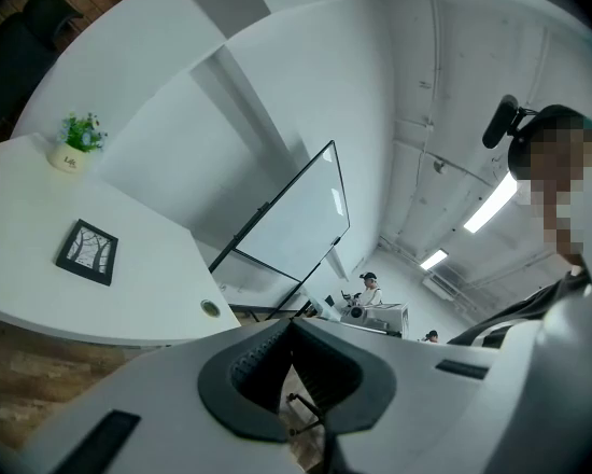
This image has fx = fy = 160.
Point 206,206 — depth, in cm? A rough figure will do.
89 cm

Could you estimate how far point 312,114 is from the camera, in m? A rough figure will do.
0.89 m

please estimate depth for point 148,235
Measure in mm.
410 mm

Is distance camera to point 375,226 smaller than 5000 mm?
Yes

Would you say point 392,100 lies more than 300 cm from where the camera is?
No

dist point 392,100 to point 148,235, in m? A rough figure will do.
2.37 m

